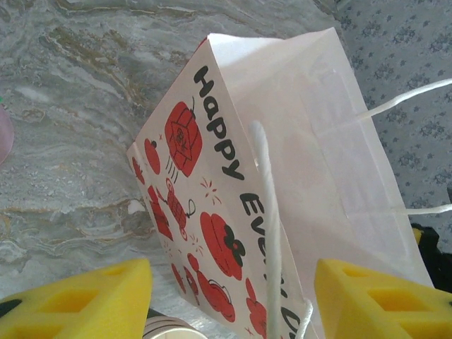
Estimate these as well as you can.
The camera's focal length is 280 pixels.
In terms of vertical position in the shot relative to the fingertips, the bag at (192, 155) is further up.
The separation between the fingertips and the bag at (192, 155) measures 4.6 inches.
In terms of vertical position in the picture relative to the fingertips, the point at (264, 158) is further up.
